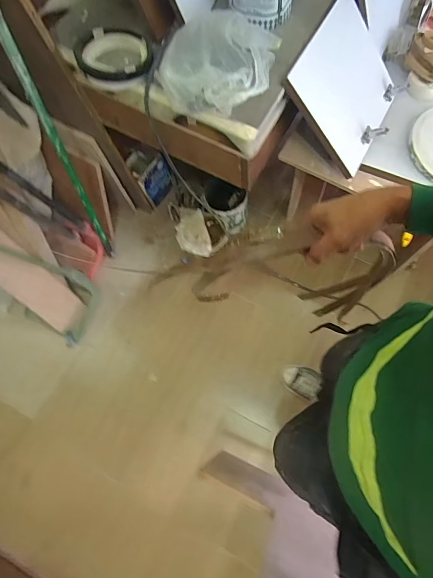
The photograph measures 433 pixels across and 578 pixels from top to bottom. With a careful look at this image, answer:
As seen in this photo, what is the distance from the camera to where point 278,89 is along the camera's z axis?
838mm

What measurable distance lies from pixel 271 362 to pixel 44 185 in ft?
3.555

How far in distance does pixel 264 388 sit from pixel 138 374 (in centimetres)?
49.8

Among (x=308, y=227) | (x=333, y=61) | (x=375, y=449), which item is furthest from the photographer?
(x=333, y=61)

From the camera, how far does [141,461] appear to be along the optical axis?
1.417 m

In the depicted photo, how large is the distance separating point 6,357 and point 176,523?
2.918ft

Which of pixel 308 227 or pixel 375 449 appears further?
pixel 308 227

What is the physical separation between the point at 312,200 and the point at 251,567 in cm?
126.4

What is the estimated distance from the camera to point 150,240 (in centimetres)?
166.3

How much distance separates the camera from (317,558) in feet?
2.194

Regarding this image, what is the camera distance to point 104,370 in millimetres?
1521

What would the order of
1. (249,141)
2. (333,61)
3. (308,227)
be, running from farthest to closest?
1. (333,61)
2. (249,141)
3. (308,227)

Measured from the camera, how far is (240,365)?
1.489 metres

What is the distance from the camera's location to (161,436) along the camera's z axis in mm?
1431

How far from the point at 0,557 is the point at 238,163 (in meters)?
1.448

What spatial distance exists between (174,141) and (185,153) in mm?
45

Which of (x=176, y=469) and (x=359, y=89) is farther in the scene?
(x=176, y=469)

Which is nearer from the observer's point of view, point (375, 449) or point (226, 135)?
point (375, 449)

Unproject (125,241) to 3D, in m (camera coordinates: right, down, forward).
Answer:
(-0.372, -0.214, 1.632)

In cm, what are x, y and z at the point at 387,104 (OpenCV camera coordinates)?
(52.3, -56.0, 101.7)

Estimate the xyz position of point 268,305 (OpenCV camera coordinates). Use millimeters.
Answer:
(226, 60, 1474)

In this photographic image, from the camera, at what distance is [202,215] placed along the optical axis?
4.538 feet

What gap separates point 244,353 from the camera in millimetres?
1495
